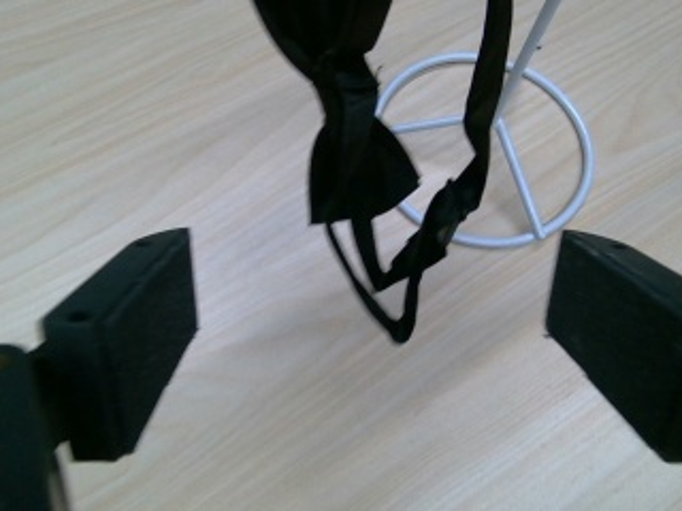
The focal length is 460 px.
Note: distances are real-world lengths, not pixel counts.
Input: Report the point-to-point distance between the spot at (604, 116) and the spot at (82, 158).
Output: 0.331 m.
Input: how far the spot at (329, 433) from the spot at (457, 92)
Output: 0.225 m.
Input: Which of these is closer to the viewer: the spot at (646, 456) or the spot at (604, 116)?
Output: The spot at (646, 456).
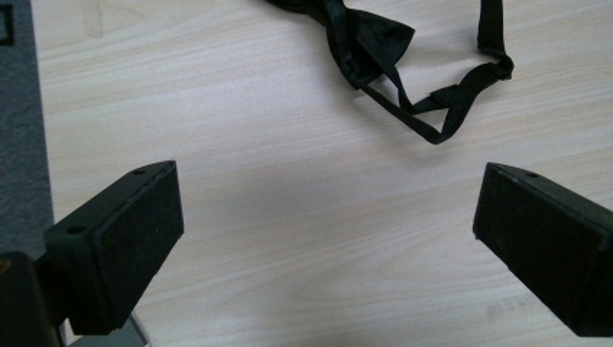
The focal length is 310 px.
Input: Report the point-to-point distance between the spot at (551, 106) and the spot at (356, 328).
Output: 0.172 m.
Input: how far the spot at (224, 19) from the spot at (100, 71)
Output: 0.076 m.
